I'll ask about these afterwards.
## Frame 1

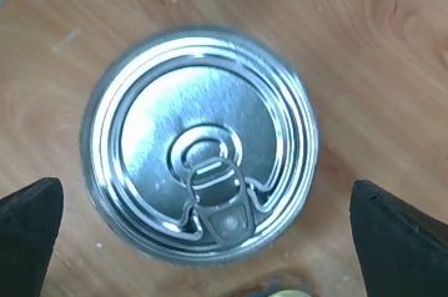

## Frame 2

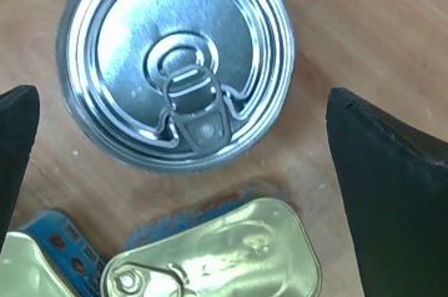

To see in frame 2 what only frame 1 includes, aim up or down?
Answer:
up
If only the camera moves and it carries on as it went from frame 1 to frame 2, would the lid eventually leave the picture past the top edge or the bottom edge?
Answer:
the top edge
